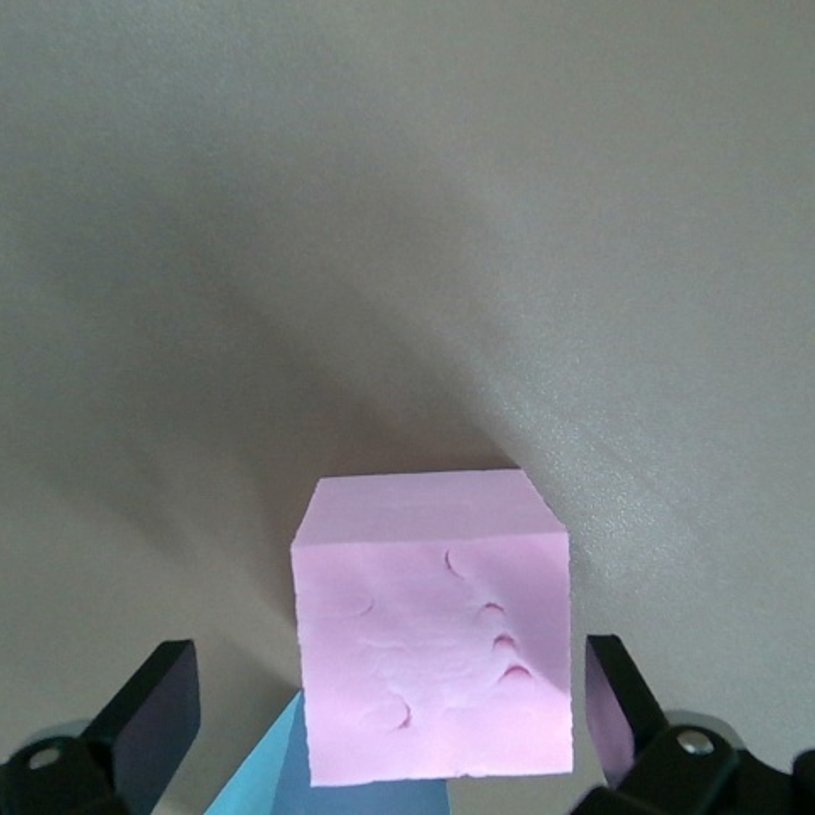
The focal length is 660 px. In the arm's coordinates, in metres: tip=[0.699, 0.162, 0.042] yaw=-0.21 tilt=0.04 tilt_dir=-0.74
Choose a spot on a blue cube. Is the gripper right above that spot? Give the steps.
Blue cube: at (287, 775)
Spot straight below the gripper: (392, 649)
Offset right in the picture ~ -0.029 m
Offset up in the picture ~ -0.041 m
Picture right, in the arm's axes = (cos(yaw), sin(yaw)) = (cos(-0.21), sin(-0.21)) = (0.978, -0.208)
Picture up, in the arm's axes = (-sin(yaw), cos(yaw)) = (0.208, 0.978)
Move = offset right * picture right + offset up * picture up = -0.029 * (0.978, -0.208) + (-0.041) * (0.208, 0.978) = (-0.037, -0.034) m
New position = tip + move = (0.699, 0.162) + (-0.037, -0.034) = (0.662, 0.128) m
Length of the move = sqrt((-0.037)**2 + (-0.034)**2) = 0.050 m
Lined up (within 0.02 m)? 0.050 >= 0.02, so no
